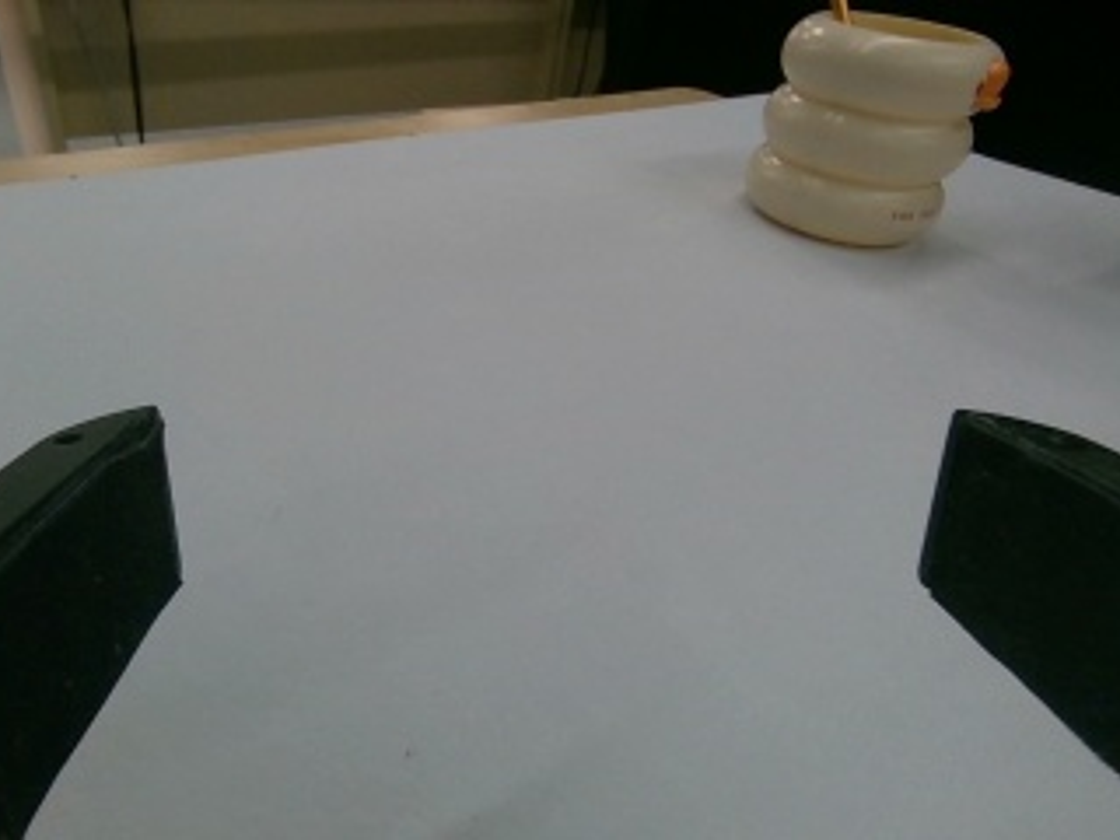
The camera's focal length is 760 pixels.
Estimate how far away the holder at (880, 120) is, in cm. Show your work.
Real span ≈ 9.9 cm
Edge pixels: (771, 96), (965, 157)
Apparent span = sqrt((965 - 771)^2 + (157 - 96)^2) = 203 px
Distance from the camera = focal length * real span / apparent span = 760 * 9.9 / 203 = 37.1 cm
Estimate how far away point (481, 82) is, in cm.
185.2
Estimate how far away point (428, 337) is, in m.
0.29
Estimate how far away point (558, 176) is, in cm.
44.5
